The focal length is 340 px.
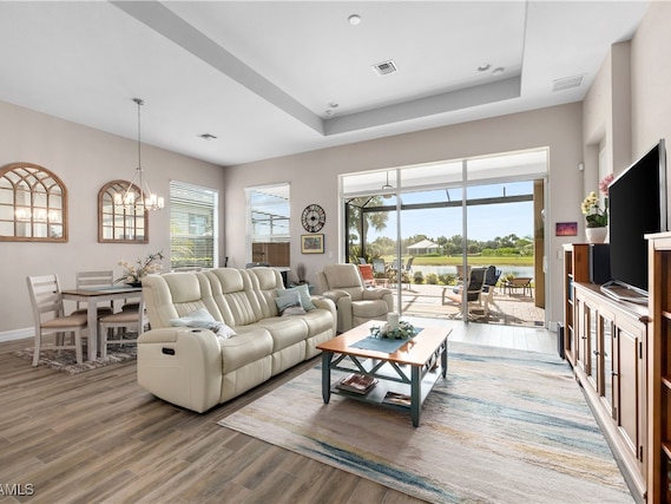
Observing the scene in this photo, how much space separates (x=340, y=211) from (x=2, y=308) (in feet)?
16.4

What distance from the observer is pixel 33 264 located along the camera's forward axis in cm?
455

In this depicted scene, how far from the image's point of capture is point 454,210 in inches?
214

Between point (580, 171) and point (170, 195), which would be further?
point (170, 195)

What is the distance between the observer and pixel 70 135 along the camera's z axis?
4914 mm

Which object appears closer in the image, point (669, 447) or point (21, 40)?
point (669, 447)

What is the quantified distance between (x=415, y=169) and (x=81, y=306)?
5.68 metres

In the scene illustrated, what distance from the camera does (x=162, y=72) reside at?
11.9 ft

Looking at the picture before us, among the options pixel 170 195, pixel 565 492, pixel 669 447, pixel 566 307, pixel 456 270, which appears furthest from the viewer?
pixel 170 195

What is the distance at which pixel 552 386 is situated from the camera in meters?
2.94

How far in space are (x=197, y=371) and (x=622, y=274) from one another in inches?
115

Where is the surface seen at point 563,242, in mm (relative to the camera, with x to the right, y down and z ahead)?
(3066, -127, 4641)

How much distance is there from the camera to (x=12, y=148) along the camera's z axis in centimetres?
436

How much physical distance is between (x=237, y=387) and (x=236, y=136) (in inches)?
168

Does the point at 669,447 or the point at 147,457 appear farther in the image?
the point at 147,457

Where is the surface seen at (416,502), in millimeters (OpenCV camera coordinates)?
(391, 1206, 1648)

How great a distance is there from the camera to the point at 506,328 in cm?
495

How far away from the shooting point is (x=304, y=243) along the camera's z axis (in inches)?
260

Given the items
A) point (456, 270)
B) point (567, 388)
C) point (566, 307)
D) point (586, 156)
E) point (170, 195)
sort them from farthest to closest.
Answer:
point (170, 195), point (456, 270), point (586, 156), point (566, 307), point (567, 388)

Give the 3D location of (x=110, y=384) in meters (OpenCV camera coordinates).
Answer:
(-2.02, 1.18, 3.01)

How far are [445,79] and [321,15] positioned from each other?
1.99 meters

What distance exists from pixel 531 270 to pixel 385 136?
3091mm

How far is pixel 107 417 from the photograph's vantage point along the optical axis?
242 cm
